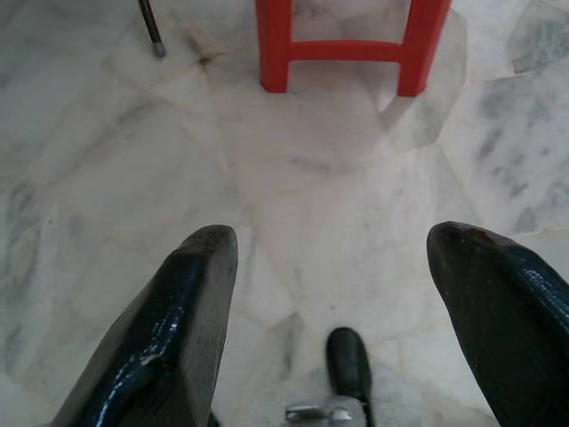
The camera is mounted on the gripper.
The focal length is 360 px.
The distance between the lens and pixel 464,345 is 85 millimetres.
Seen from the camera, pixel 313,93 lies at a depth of 807 millimetres.
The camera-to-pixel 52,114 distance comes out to 860 millimetres.
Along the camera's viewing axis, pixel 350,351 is 632 millimetres out.
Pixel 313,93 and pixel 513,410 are 797 millimetres apart.
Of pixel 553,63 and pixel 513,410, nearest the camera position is pixel 513,410.
